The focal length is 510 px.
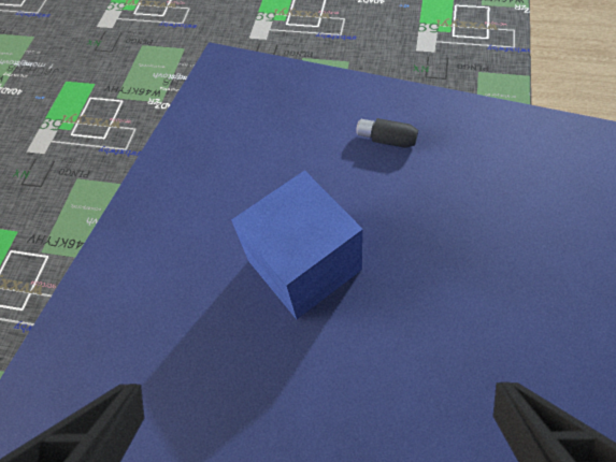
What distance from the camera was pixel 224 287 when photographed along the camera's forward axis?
35.8cm

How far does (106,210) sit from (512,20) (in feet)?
1.278

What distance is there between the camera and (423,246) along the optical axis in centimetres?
36.1

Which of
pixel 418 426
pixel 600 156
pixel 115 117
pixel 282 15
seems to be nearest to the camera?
pixel 418 426

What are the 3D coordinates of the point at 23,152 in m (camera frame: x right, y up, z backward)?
(-0.238, 0.066, -0.437)

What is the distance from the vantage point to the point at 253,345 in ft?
1.101

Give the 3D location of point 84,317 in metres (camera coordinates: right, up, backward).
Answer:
(-0.153, -0.060, -0.356)

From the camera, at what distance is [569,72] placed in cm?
156.7

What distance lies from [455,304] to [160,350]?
0.197 m

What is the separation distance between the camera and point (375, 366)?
322 mm

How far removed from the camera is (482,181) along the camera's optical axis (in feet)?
1.259

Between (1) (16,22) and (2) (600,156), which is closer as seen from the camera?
(2) (600,156)

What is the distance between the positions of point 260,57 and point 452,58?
17.0 centimetres

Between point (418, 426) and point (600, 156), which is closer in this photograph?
point (418, 426)

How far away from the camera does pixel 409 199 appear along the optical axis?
38.1 centimetres

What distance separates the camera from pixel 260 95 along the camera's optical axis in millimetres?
446
